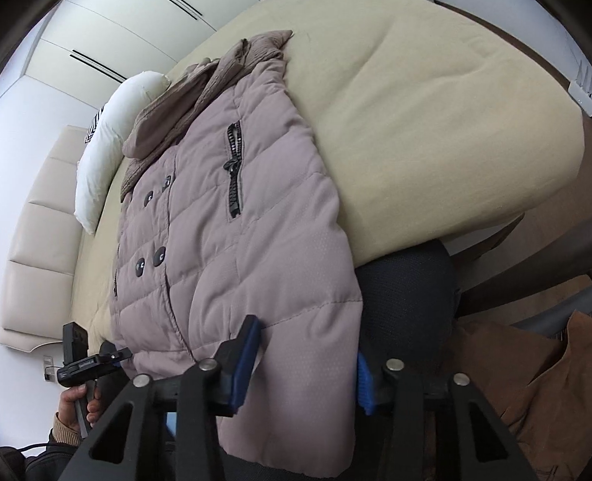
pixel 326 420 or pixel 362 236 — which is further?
pixel 362 236

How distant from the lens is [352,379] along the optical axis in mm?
87

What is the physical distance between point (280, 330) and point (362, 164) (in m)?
0.122

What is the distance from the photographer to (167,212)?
27.6 cm

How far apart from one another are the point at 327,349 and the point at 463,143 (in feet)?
0.486

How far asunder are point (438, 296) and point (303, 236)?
9.3cm

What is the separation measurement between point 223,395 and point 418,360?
114mm

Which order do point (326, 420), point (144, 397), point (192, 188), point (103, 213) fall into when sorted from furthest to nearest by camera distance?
1. point (103, 213)
2. point (192, 188)
3. point (326, 420)
4. point (144, 397)

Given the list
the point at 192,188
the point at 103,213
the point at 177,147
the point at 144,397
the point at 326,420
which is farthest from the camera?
the point at 103,213

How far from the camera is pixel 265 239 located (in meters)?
0.151

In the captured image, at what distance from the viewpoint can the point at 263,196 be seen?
0.174 metres

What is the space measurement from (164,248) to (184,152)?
0.474 feet

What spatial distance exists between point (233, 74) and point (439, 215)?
0.366 meters

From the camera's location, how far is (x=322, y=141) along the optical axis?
19.0 centimetres

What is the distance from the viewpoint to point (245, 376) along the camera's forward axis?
0.268 ft

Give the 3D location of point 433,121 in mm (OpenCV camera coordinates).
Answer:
(98, -88, 133)

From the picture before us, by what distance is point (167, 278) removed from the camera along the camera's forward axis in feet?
0.783

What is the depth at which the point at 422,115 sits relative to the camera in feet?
0.462

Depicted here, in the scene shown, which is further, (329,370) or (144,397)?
(329,370)

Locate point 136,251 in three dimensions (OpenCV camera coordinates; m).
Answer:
(-0.249, 0.011, 0.307)

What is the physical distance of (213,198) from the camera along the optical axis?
0.223 m

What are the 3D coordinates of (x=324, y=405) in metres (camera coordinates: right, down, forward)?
(0.012, 0.070, 0.083)

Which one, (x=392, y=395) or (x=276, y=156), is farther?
(x=276, y=156)
